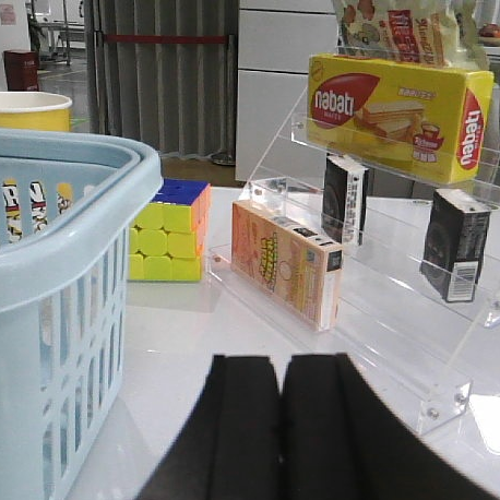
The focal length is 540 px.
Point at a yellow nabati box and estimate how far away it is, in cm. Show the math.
Position in the image: (416, 119)
Opposite edges: (391, 165), (402, 64)
Size in the image = sqrt((402 - 391)**2 + (165 - 64)**2) = 102 px
Actual size ~ 8.8 cm
Depth = focal length * actual size / size in the image = 540 * 8.8 / 102 = 46.6 cm
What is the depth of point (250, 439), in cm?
8.8
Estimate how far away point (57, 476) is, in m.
0.284
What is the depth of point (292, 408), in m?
0.098
